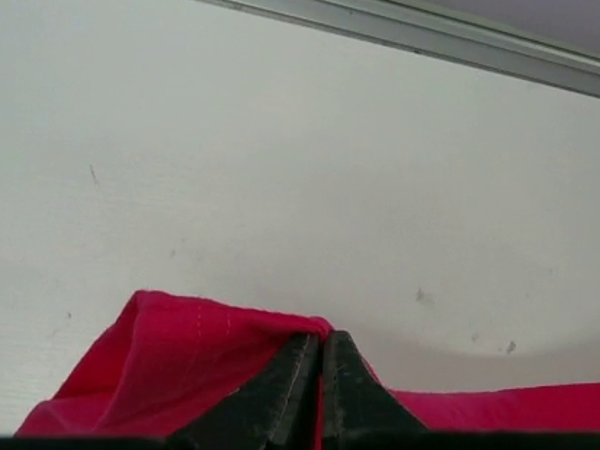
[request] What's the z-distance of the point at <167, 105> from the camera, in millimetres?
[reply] Roughly 509 mm from the viewpoint.
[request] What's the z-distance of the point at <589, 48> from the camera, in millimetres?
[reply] Roughly 627 mm from the viewpoint.
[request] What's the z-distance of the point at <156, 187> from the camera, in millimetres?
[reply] Roughly 480 mm from the viewpoint.
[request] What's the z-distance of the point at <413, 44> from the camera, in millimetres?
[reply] Roughly 592 mm from the viewpoint.
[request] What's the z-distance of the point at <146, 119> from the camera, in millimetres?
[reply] Roughly 500 mm from the viewpoint.
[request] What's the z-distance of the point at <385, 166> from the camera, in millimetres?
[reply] Roughly 533 mm from the viewpoint.
